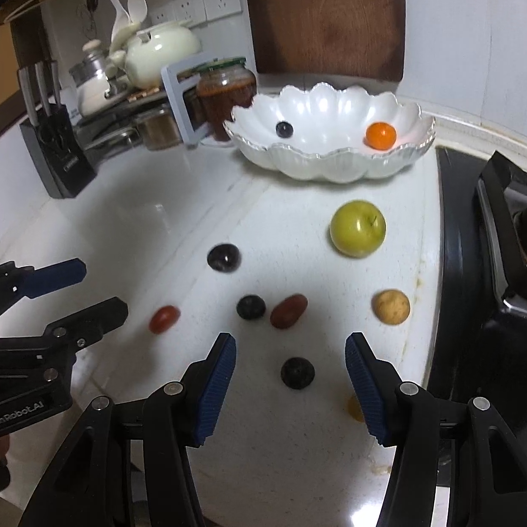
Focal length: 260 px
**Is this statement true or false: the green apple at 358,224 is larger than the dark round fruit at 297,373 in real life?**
true

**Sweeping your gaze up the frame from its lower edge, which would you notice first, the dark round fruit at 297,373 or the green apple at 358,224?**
the dark round fruit

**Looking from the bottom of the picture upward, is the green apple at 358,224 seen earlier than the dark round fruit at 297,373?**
no

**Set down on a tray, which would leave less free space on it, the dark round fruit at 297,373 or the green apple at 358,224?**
the green apple

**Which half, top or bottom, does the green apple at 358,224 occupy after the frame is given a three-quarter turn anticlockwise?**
bottom

